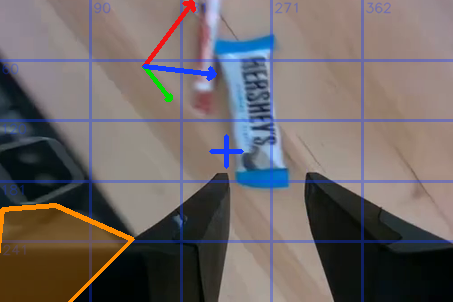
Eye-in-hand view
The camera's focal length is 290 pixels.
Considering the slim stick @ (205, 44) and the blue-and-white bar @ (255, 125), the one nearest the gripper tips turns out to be the blue-and-white bar.
